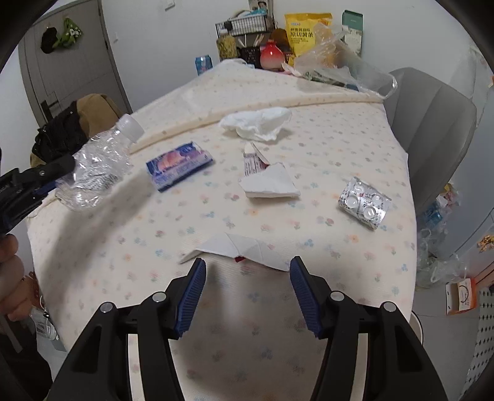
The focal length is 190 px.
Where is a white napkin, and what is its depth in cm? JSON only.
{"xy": [272, 185], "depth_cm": 15.1}
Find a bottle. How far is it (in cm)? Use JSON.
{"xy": [98, 163], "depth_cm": 13.7}
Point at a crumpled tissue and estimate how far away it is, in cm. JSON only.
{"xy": [256, 121], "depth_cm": 22.1}
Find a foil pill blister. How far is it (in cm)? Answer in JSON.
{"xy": [364, 201], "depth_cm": 13.3}
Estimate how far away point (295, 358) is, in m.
0.090
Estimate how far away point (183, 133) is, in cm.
29.0
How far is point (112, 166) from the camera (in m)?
0.143
